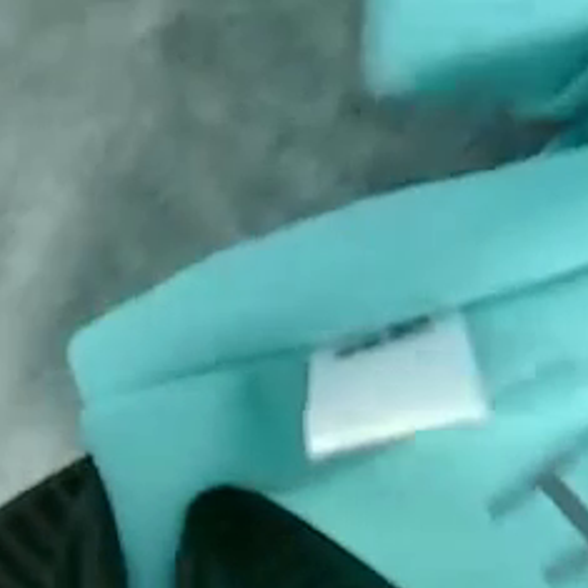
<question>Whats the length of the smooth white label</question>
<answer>2.0 cm</answer>
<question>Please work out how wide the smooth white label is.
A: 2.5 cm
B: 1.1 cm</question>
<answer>B: 1.1 cm</answer>
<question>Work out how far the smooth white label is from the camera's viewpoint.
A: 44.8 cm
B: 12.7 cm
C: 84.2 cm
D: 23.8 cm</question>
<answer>B: 12.7 cm</answer>
